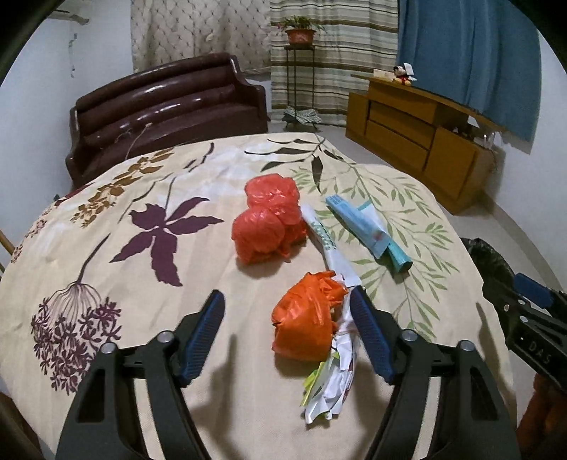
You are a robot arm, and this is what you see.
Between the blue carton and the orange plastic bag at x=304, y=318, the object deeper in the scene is the blue carton.
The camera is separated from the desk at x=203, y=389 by 10.4 centimeters.
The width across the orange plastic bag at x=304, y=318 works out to 3.3 centimeters.
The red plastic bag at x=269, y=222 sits 15.9 centimeters from the camera.
